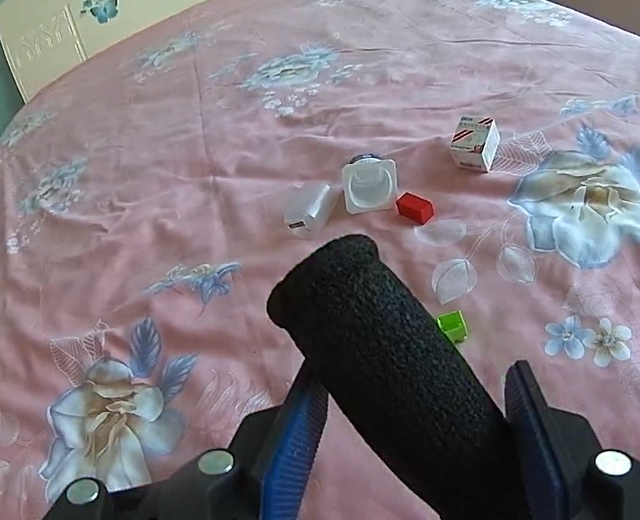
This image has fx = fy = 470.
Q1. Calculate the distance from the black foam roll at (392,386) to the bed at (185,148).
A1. Around 82 cm

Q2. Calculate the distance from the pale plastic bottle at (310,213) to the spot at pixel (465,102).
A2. Around 34 cm

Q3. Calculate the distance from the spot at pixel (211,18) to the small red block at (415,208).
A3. Around 146 cm

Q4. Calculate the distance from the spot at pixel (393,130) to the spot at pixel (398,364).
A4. Around 62 cm

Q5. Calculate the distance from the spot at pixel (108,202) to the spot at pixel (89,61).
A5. Around 139 cm

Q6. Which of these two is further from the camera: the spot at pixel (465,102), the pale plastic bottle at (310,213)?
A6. The spot at pixel (465,102)

